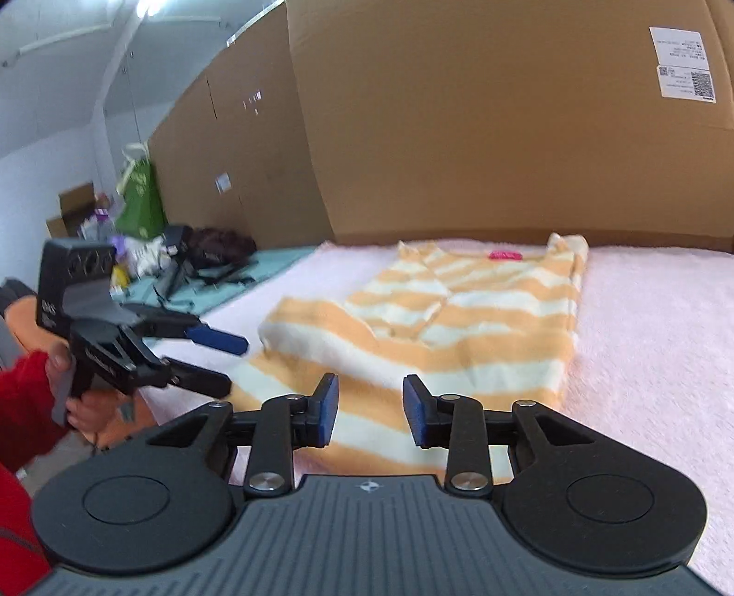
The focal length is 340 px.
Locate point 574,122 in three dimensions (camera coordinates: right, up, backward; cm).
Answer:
(24.3, 20.6, -31.1)

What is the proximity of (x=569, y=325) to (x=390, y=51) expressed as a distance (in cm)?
42.1

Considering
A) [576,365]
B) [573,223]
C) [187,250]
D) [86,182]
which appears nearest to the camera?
[576,365]

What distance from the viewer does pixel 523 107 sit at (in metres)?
0.340

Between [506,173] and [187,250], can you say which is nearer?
[506,173]

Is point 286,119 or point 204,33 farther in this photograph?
point 204,33

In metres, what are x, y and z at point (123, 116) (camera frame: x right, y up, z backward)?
(-1.414, 1.048, -1.414)

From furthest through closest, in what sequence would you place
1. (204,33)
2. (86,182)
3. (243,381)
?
(86,182), (204,33), (243,381)

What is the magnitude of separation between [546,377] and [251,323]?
34.1cm

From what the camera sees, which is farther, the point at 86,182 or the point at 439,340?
the point at 86,182

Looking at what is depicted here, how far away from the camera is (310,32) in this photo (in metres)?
0.445

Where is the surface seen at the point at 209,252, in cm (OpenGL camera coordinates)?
(-37.9, 11.0, -76.6)

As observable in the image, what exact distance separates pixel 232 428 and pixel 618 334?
25.7 cm

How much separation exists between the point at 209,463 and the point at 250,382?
0.618 ft

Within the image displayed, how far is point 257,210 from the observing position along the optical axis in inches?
31.03

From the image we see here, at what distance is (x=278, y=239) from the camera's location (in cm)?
78.8

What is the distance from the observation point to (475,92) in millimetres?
363

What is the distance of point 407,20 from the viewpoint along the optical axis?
0.356 meters

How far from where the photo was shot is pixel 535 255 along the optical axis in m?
0.387

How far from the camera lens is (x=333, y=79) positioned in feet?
1.526

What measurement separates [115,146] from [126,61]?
610 mm

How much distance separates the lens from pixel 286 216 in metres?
0.733

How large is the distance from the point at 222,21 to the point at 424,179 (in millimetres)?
1985
